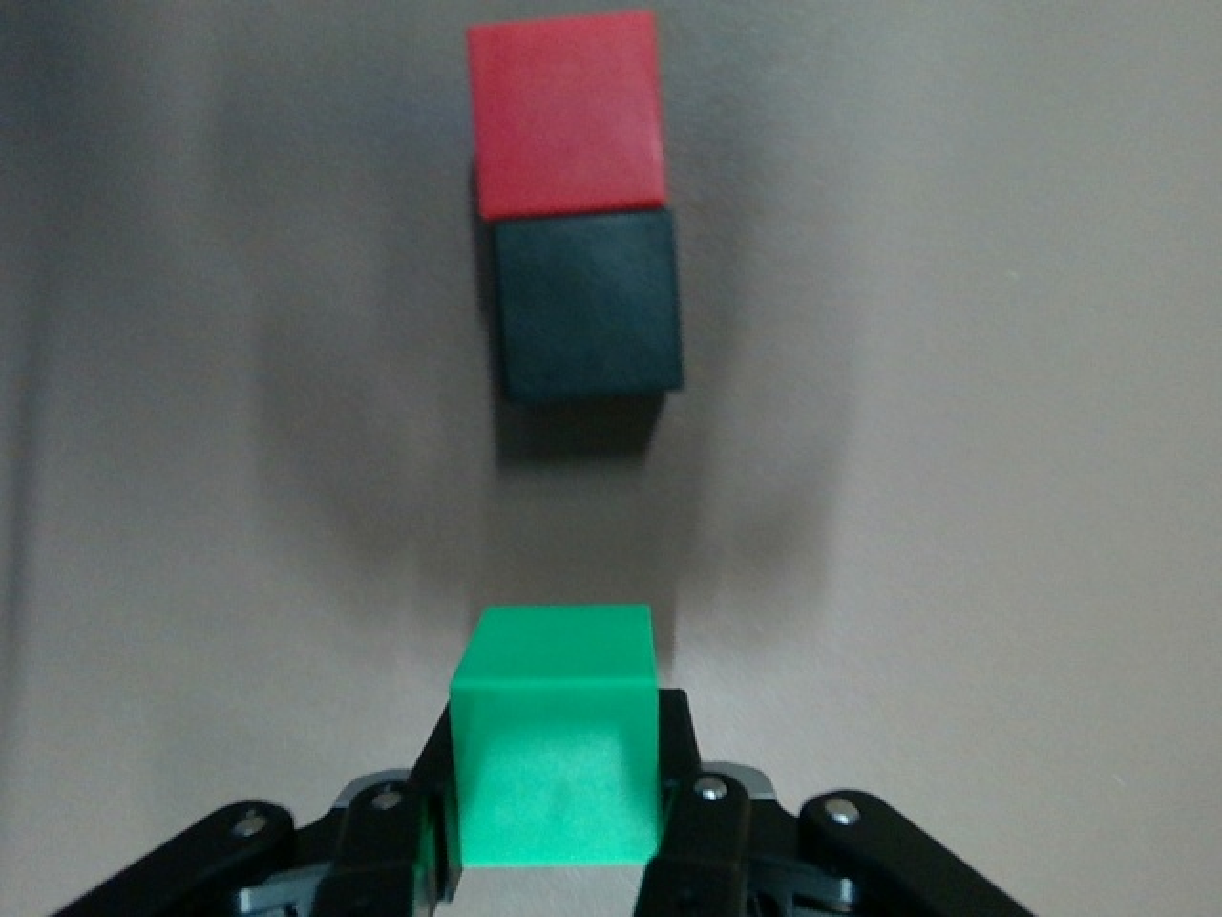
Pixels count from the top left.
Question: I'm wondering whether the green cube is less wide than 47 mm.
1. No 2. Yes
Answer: 2

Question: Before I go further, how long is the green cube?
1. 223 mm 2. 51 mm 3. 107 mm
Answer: 2

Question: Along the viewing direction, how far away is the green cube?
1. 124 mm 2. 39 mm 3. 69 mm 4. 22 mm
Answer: 1

